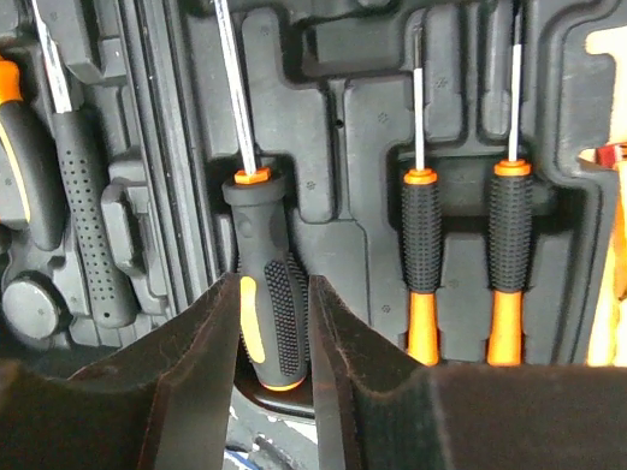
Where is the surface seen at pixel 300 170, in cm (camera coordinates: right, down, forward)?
(-0.5, -2.5, 17.7)

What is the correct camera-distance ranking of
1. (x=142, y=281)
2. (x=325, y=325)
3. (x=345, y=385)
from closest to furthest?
(x=345, y=385) → (x=325, y=325) → (x=142, y=281)

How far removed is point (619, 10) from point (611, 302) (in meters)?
0.095

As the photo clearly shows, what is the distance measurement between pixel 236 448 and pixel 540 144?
224 mm

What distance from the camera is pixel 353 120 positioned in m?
0.165

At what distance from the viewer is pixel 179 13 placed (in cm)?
16.5

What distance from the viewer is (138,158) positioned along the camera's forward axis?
200 millimetres

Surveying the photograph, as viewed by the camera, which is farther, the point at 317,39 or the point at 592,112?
the point at 317,39

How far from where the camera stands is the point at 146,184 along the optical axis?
0.200 metres

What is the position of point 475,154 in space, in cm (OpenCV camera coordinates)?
(5.7, -2.8, 16.5)

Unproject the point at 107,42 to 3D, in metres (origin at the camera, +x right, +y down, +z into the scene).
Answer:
(-0.083, -0.078, 0.183)

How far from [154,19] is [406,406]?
0.167 m

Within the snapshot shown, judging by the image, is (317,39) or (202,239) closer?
(317,39)

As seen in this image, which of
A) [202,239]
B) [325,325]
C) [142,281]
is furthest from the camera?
[142,281]

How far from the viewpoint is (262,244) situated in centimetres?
18.8

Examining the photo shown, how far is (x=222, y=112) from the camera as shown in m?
0.175

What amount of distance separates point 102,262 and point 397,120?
15.1 cm

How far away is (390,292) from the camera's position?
18.3 centimetres

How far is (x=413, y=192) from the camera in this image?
167 mm

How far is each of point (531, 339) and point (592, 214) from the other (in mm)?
50

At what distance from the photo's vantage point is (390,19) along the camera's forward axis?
0.161 meters

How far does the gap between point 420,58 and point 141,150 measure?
11.1 centimetres

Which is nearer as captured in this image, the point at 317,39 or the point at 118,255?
the point at 317,39
